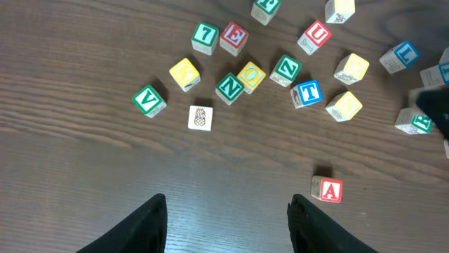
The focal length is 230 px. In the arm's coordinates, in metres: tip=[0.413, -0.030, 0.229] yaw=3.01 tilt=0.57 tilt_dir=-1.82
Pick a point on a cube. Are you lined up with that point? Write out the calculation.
Cube: pixel (400, 58)
Where the gripper would land: (212, 167)
Gap right in the picture ≈ 0.268 m
Gap up in the picture ≈ 0.158 m
Picture right, in the arm's axes = (cos(yaw), sin(yaw)) = (cos(3.01), sin(3.01)) = (-0.991, 0.131)
Picture up, in the arm's axes = (-sin(yaw), cos(yaw)) = (-0.131, -0.991)
Move = gap right * picture right + gap up * picture up = 0.268 * (-0.991, 0.131) + 0.158 * (-0.131, -0.991) = (-0.286, -0.121) m
Goal = tip + move = (0.413, -0.030) + (-0.286, -0.121) = (0.127, -0.151) m
Length of the move = sqrt((-0.286)^2 + (-0.121)^2) = 0.311 m
Lined up (within 0.02 m)? 0.311 >= 0.02, so no
